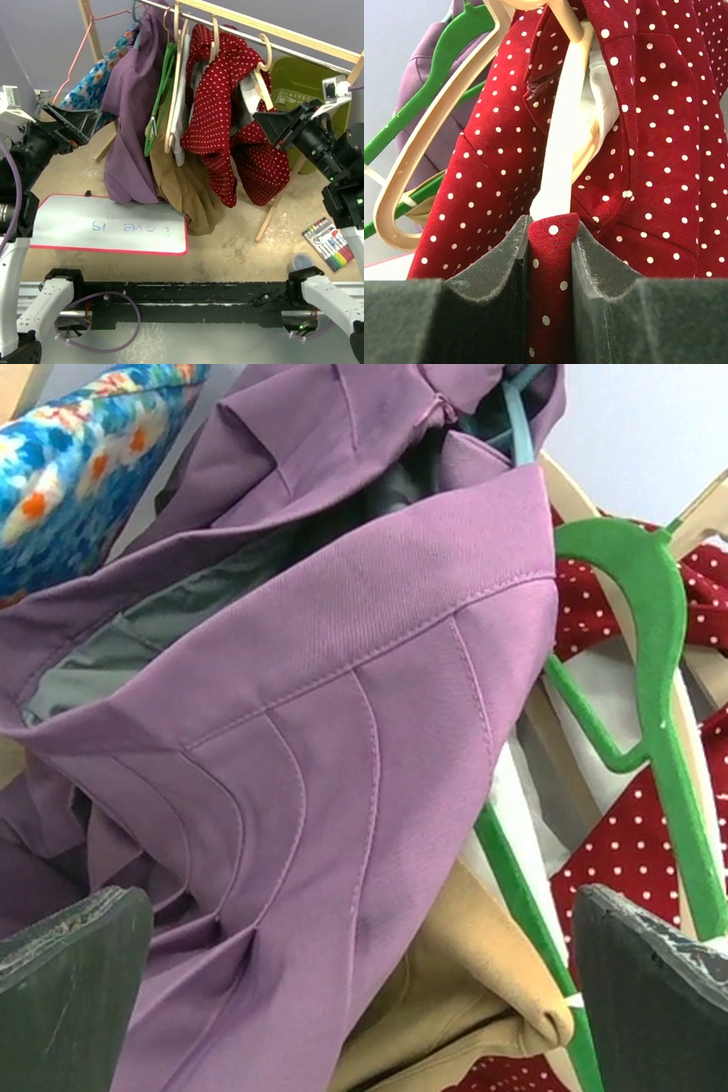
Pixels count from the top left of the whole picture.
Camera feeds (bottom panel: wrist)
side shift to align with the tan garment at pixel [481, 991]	Right by 3.9 cm.
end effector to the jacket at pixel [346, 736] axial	9.6 cm.
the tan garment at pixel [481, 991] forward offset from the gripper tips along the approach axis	4.1 cm.
